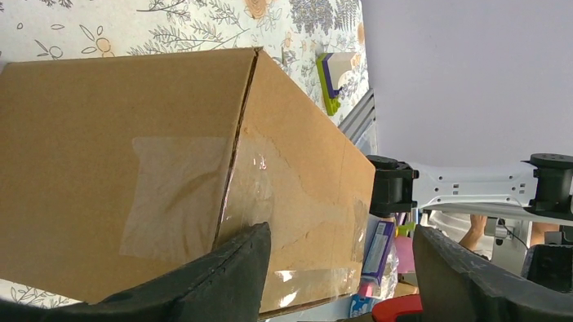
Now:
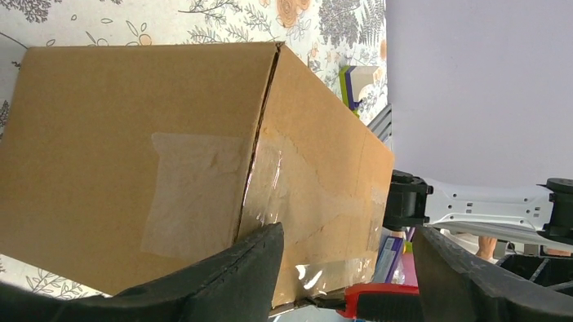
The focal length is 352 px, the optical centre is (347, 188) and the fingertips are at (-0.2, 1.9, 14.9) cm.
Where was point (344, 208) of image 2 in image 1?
[327, 215]
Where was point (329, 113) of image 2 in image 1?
[308, 119]
